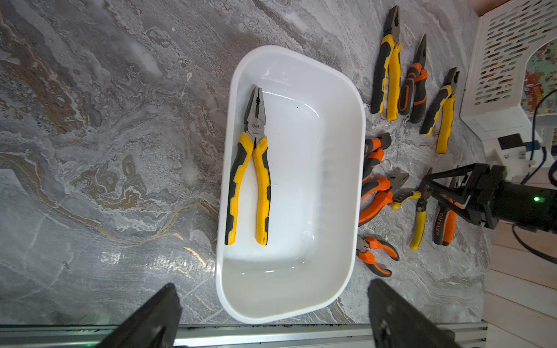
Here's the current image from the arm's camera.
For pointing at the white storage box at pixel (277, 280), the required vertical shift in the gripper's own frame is down.
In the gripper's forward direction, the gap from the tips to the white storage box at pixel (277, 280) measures 98 millimetres.
